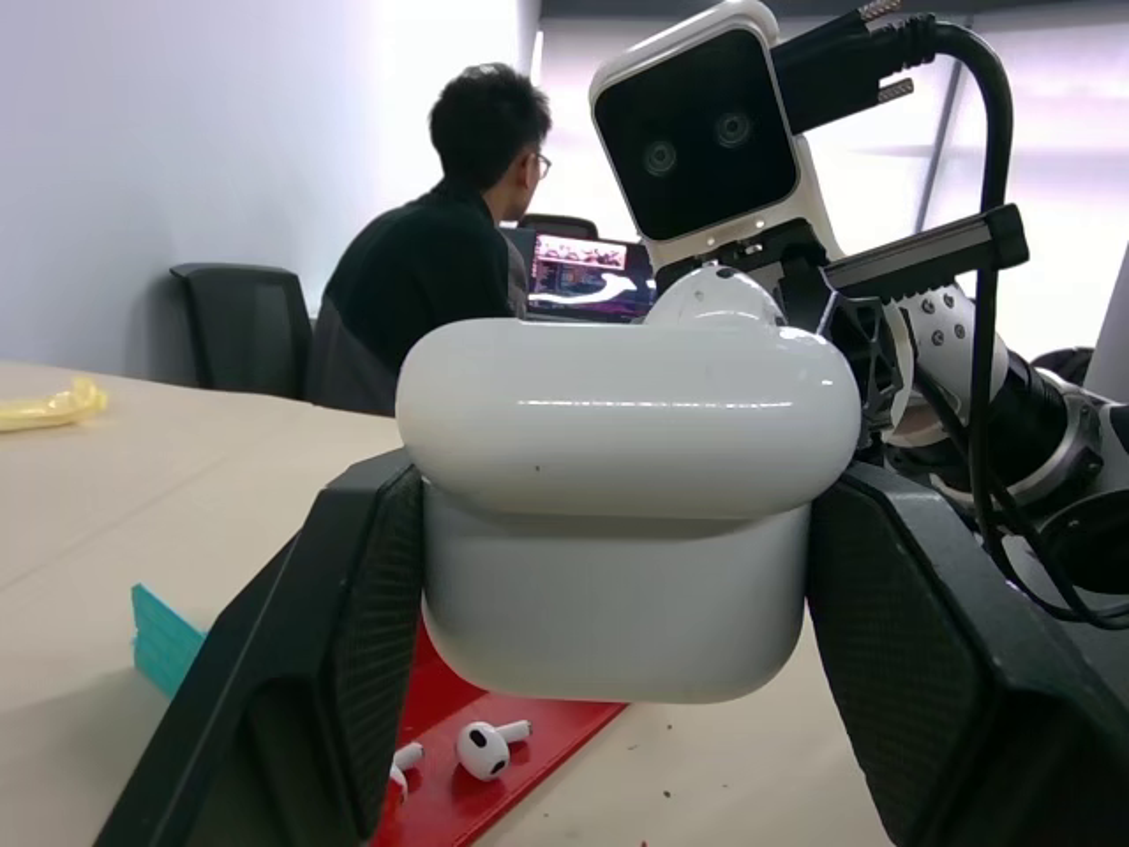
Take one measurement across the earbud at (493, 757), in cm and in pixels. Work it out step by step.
Actual span ≈ 1.7 cm
Endpoints: (492, 727), (494, 776)
Apparent span = √((494 - 492)² + (776 - 727)²) = 49 px
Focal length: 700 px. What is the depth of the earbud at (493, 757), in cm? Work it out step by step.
Depth = focal length × actual span / apparent span = 700 × 1.7 / 49 = 24.3 cm
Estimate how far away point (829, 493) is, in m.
0.08
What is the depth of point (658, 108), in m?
0.16
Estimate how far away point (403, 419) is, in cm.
8.1
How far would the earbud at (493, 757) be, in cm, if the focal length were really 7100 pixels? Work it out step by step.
Depth = focal length × actual span / apparent span = 7100 × 1.7 / 49 = 246.3 cm
